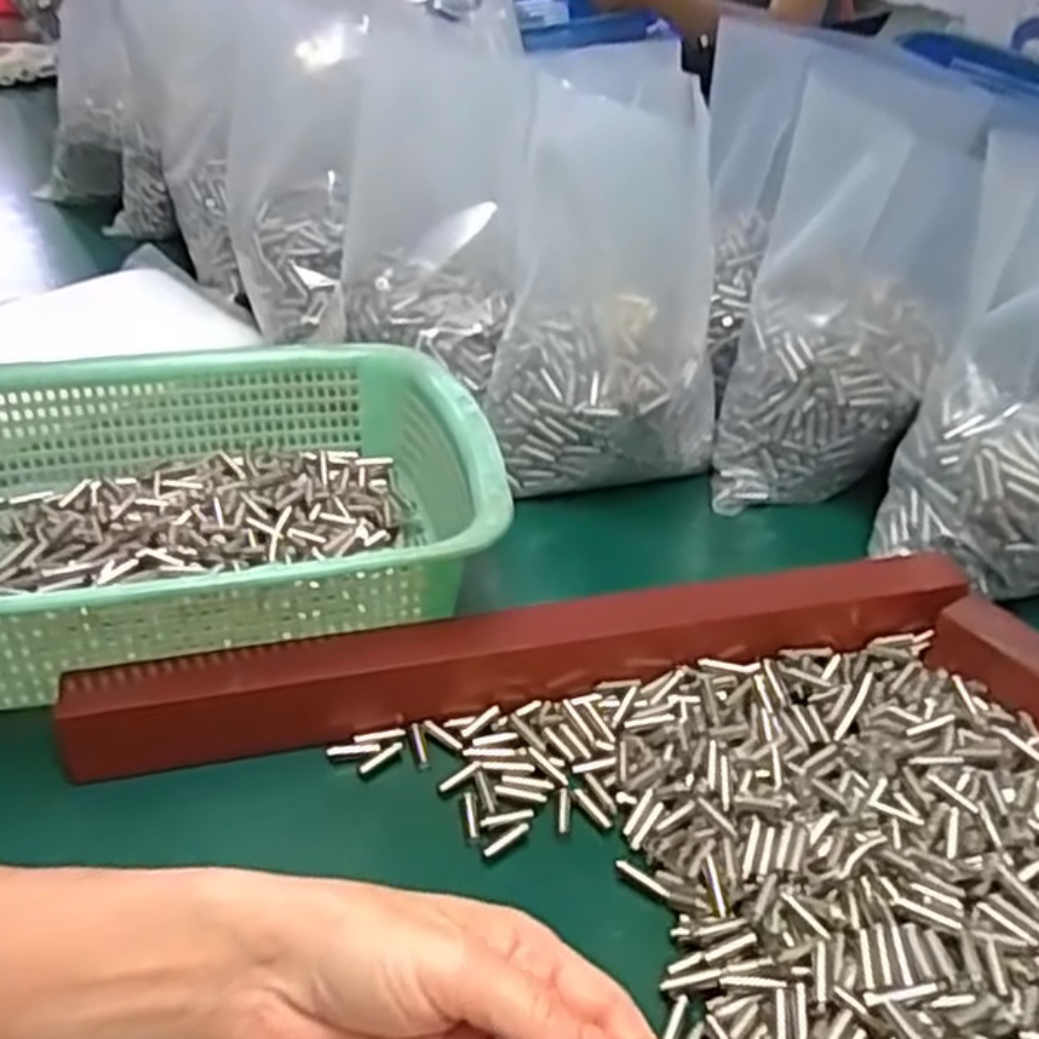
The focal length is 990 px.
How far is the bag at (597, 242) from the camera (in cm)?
55.2
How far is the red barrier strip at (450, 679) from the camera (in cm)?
43.8
